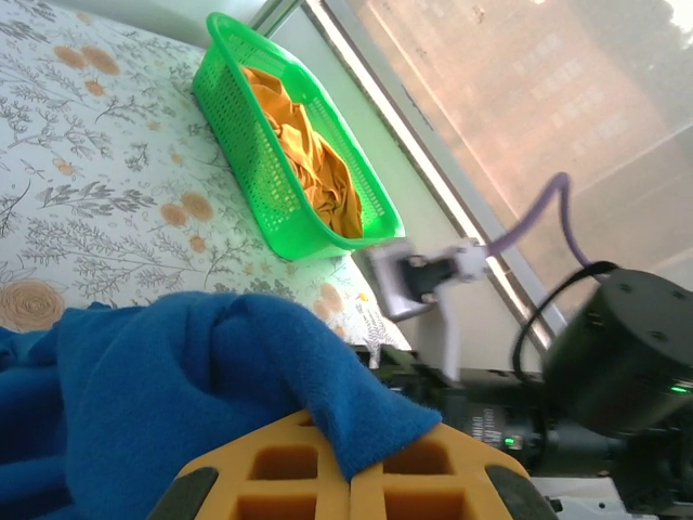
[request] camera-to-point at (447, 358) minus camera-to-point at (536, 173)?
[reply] -47.3 centimetres
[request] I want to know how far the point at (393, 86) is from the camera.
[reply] 73.2 centimetres
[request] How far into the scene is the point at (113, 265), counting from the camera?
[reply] 35.8 centimetres
